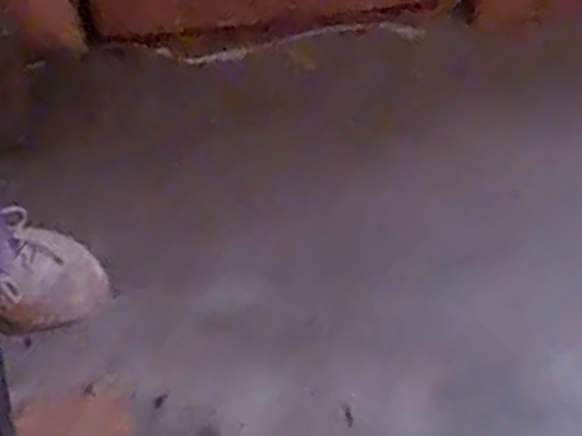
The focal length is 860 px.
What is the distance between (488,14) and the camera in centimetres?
113.2

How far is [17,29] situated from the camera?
104.5cm

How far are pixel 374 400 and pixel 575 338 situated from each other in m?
0.218

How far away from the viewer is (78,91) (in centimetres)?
107.2

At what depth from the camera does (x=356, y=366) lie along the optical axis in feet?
3.068

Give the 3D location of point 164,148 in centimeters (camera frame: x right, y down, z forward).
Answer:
(-16.0, -9.0, 107.4)

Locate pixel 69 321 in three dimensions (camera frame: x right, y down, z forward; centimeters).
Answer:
(-24.0, 10.8, 93.7)

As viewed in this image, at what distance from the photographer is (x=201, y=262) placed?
100.4 cm

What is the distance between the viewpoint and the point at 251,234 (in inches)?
40.38

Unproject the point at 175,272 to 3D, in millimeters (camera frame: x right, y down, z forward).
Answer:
(-134, 60, 993)

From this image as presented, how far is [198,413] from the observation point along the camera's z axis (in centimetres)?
90.9

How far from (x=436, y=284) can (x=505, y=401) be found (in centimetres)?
15.0

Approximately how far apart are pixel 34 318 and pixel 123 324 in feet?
0.313

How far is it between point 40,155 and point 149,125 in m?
0.143

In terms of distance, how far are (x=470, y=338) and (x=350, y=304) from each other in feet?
0.441

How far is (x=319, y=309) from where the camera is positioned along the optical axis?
97.6 cm

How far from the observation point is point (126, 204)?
1023 millimetres
